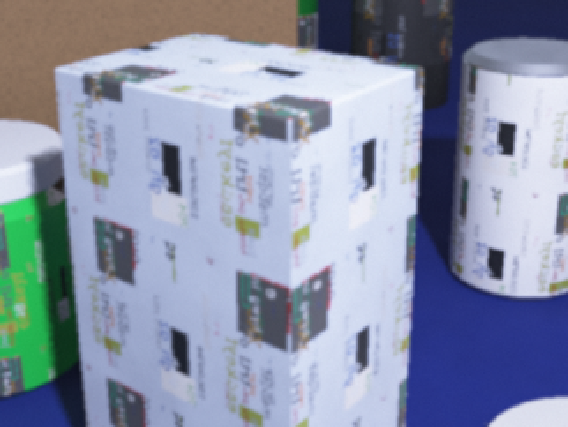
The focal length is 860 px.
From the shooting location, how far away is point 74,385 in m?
0.377

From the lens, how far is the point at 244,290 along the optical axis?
23.9 cm

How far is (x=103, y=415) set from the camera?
0.304 m

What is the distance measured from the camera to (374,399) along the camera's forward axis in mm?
283

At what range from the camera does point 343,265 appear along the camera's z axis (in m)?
0.247

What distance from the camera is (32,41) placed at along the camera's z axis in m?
0.398

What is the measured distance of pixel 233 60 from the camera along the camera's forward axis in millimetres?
266

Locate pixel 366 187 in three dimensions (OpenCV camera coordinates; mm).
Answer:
(23, -7, 246)

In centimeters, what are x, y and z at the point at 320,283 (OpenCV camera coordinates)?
(1.0, 1.9, 23.9)

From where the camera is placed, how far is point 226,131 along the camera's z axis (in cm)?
22.4

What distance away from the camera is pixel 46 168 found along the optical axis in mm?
345

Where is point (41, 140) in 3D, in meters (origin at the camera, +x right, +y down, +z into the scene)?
(-0.104, -0.031, 0.362)
